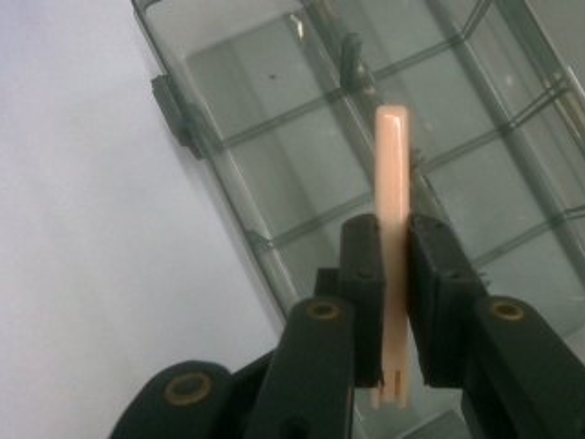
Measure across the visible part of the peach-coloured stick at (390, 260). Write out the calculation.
Physical size ≈ 6.6 cm
Endpoints: (389, 401), (392, 107)
Size in the image = √((392 - 389)² + (401 - 107)²) = 294 px
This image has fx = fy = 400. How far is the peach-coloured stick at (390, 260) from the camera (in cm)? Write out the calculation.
Depth = focal length · physical size / size in the image = 400 · 6.6 / 294 = 9.0 cm
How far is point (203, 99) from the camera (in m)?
0.177
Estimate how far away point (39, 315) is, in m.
0.161
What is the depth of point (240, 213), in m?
0.173
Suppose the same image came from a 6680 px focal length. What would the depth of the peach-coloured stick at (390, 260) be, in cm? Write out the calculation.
Depth = focal length · physical size / size in the image = 6680 · 6.6 / 294 = 150.0 cm
